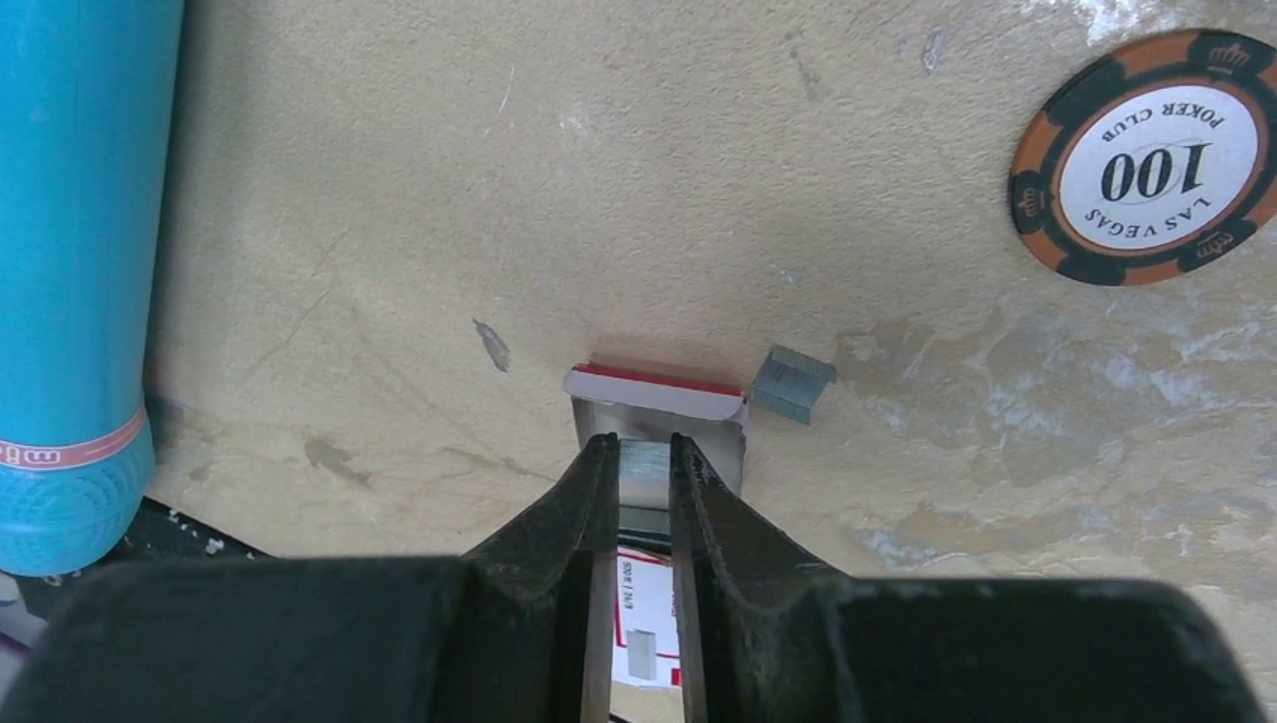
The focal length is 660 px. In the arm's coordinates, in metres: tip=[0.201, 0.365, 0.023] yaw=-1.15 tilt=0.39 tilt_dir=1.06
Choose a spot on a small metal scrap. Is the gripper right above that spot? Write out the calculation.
Small metal scrap: pixel (791, 380)
Where the gripper would land: (649, 466)
Offset right in the image ≈ 0.030 m
Offset up in the image ≈ 0.024 m
Image right, in the arm's axes = (cos(yaw), sin(yaw)) = (cos(-1.15), sin(-1.15)) = (0.408, -0.913)
Image up, in the arm's axes = (-sin(yaw), cos(yaw)) = (0.913, 0.408)
Move = offset right * image right + offset up * image up = 0.030 * (0.408, -0.913) + 0.024 * (0.913, 0.408) = (0.034, -0.018) m
Target = tip + move = (0.201, 0.365) + (0.034, -0.018) = (0.235, 0.347) m
Distance to move = sqrt(0.034^2 + (-0.018)^2) = 0.038 m
Lined up (within 0.02 m)? 0.038 >= 0.02, so no
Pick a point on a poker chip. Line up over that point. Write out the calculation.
Poker chip: pixel (1142, 195)
Where the gripper would land: (649, 466)
Offset right in the image ≈ 0.081 m
Offset up in the image ≈ 0.069 m
Image right, in the arm's axes = (cos(yaw), sin(yaw)) = (cos(-1.15), sin(-1.15)) = (0.408, -0.913)
Image up, in the arm's axes = (-sin(yaw), cos(yaw)) = (0.913, 0.408)
Move = offset right * image right + offset up * image up = 0.081 * (0.408, -0.913) + 0.069 * (0.913, 0.408) = (0.096, -0.046) m
Target = tip + move = (0.201, 0.365) + (0.096, -0.046) = (0.297, 0.319) m
Distance to move = sqrt(0.096^2 + (-0.046)^2) = 0.106 m
Lined up already (within 0.02 m)? 0.106 >= 0.02, so no
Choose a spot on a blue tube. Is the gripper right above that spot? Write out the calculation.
Blue tube: pixel (86, 48)
Where the gripper would land: (649, 466)
Offset right in the image ≈ -0.090 m
Offset up in the image ≈ 0.088 m
Image right, in the arm's axes = (cos(yaw), sin(yaw)) = (cos(-1.15), sin(-1.15)) = (0.408, -0.913)
Image up, in the arm's axes = (-sin(yaw), cos(yaw)) = (0.913, 0.408)
Move = offset right * image right + offset up * image up = -0.090 * (0.408, -0.913) + 0.088 * (0.913, 0.408) = (0.044, 0.118) m
Target = tip + move = (0.201, 0.365) + (0.044, 0.118) = (0.245, 0.483) m
Distance to move = sqrt(0.044^2 + 0.118^2) = 0.126 m
Lined up (within 0.02 m)? 0.126 >= 0.02, so no
